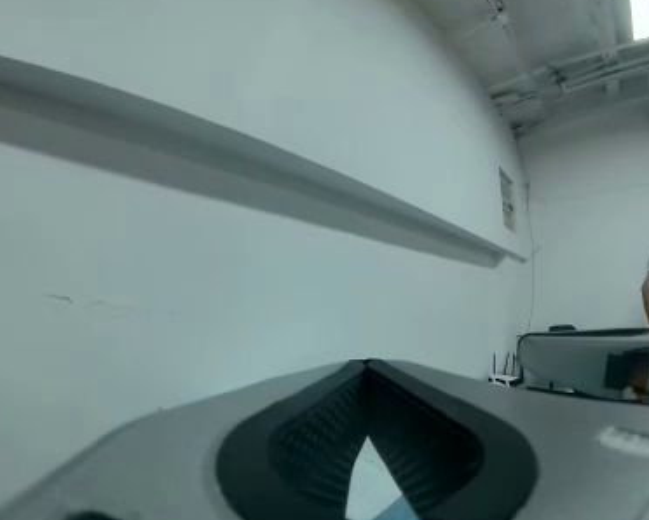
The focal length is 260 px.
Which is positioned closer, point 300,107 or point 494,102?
point 300,107

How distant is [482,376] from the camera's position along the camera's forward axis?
5.966 feet

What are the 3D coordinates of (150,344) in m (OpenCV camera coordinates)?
(-0.478, 0.237, 0.657)

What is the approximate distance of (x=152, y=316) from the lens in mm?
666

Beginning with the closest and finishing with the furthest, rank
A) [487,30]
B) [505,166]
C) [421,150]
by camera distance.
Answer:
1. [421,150]
2. [487,30]
3. [505,166]

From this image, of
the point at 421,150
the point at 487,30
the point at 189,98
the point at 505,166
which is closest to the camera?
the point at 189,98

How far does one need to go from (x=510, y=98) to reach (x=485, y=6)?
110.1cm

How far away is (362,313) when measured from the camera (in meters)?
1.106

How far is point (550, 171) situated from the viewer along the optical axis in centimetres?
217.6

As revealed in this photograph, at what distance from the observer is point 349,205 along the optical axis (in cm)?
110.1

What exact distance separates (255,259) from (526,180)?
120.74 inches

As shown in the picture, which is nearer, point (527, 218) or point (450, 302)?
point (450, 302)

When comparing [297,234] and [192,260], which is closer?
[192,260]

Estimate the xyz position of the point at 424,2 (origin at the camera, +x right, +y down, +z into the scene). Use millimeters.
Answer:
(661, -1795, 1259)

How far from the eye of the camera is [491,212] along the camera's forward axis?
1695 millimetres

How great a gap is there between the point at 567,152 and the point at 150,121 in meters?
3.473

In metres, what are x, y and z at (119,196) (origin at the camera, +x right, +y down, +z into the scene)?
(-0.566, -0.162, 0.623)

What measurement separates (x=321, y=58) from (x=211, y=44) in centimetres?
41.2

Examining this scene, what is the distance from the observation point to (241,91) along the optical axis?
0.660 metres

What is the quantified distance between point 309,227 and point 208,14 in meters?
0.793

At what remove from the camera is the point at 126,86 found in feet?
1.599

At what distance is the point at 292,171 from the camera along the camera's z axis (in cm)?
89.7

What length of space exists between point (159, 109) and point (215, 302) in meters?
0.557
